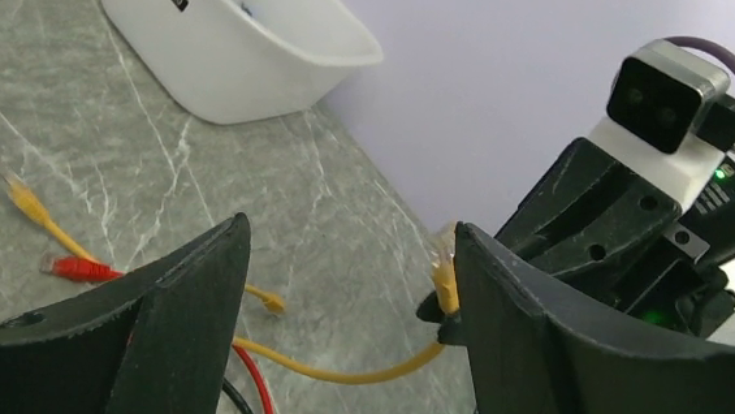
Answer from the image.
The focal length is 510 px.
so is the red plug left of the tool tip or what yes
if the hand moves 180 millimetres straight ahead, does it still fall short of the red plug no
